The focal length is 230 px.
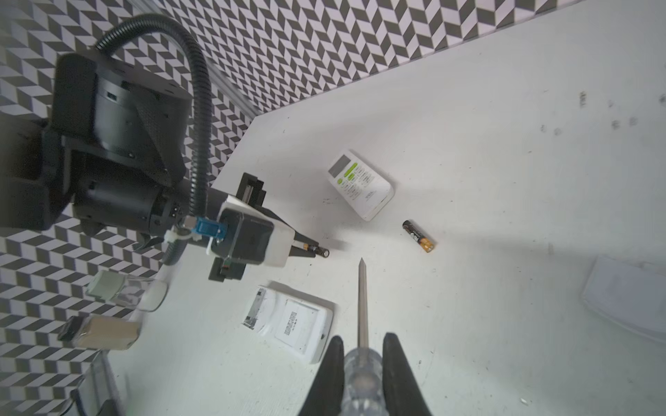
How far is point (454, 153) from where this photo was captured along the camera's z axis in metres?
0.287

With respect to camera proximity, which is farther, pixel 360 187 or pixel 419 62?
pixel 419 62

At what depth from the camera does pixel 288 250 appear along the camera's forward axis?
0.183 meters

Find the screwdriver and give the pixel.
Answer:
(361,302)

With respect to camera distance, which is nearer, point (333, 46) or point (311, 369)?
point (311, 369)

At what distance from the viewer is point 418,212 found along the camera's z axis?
0.896 ft

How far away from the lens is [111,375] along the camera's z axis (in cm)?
47.6

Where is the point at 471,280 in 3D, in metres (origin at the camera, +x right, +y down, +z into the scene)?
(0.102, 0.050, 0.210)

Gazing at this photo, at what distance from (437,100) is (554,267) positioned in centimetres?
26.4

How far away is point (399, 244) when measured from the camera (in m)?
0.265

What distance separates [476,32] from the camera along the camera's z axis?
379 mm

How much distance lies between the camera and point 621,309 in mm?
153

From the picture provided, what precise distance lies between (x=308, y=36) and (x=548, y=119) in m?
0.497

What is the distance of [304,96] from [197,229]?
56.9cm

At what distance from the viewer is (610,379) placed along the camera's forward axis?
0.467 feet

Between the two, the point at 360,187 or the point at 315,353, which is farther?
the point at 360,187

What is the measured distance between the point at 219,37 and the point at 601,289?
859 millimetres

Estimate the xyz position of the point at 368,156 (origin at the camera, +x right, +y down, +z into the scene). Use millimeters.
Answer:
(18, -97, 371)
